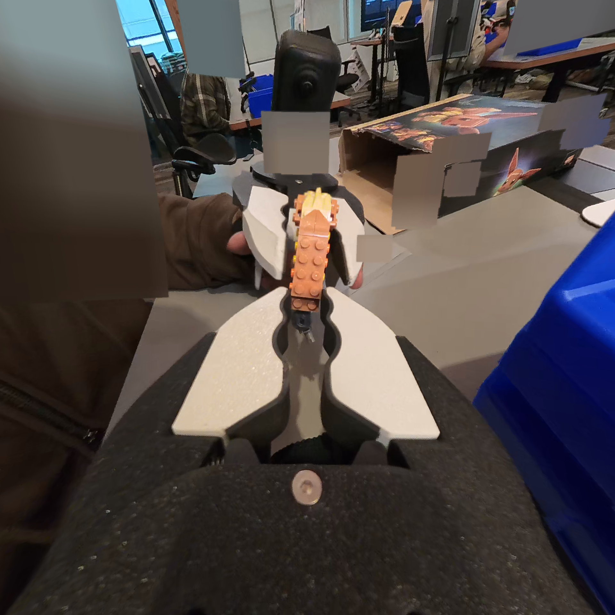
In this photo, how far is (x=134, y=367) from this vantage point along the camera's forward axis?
269 millimetres

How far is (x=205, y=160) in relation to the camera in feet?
1.606

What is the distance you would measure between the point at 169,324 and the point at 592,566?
0.358 metres

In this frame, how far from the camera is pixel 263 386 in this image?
7.5 centimetres

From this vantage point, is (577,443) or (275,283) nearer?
(577,443)

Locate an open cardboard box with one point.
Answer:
(432, 133)

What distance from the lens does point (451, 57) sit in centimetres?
149.3

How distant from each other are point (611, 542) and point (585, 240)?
32.7cm

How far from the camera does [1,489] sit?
6.17 inches

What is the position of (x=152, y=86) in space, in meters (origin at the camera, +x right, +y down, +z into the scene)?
(-0.849, -1.214, 1.415)

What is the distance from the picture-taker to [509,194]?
15.28 inches

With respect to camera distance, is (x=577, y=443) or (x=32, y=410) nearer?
(x=577, y=443)

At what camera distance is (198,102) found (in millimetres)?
1631

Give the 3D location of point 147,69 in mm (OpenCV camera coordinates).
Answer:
(-847, -1264, 1369)

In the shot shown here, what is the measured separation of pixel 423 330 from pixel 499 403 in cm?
10.6

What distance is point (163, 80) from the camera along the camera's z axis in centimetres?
174.7

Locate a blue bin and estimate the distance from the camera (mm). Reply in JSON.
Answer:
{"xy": [565, 399], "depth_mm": 104}

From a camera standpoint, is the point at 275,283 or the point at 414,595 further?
the point at 275,283

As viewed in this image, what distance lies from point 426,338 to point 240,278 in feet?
0.742
